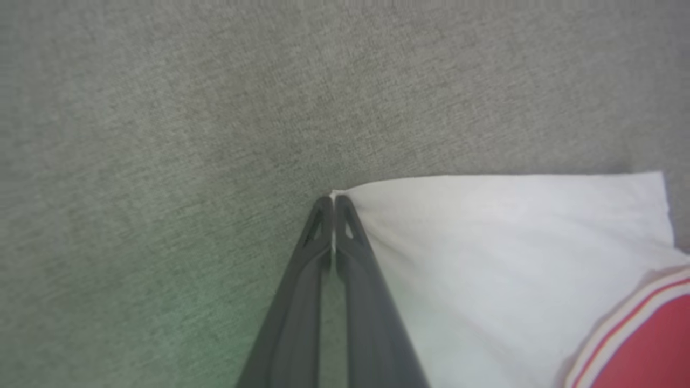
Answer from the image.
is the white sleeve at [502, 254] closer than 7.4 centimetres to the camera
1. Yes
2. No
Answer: 2.
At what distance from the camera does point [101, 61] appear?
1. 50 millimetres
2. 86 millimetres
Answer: 2.
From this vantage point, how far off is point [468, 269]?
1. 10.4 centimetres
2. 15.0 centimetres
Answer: 1.
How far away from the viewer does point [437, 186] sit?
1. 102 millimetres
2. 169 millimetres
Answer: 1.
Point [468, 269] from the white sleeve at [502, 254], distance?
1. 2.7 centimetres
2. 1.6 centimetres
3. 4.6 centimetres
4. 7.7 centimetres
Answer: 2.
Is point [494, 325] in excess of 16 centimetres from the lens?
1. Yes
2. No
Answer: 2.
